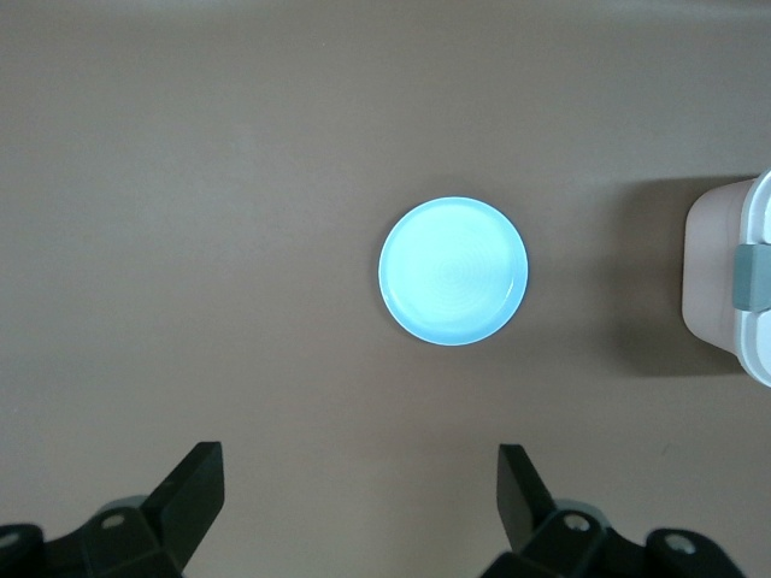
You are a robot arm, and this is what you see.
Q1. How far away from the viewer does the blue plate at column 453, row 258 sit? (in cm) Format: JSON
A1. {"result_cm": 59.6}

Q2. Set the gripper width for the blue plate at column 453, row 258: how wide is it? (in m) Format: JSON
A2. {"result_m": 0.186}

